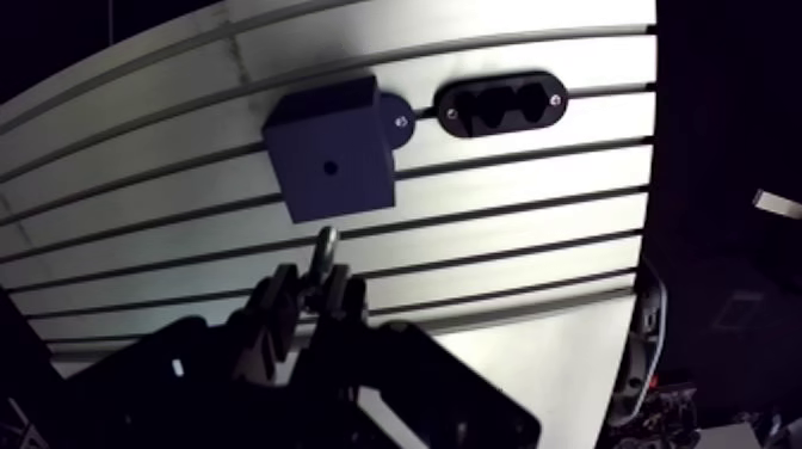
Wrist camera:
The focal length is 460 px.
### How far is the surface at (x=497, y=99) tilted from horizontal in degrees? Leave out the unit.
76

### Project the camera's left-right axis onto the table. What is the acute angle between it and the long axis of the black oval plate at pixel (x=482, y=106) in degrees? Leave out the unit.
11

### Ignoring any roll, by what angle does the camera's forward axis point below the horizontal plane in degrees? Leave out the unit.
57

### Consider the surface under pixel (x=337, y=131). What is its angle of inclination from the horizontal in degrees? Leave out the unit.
1

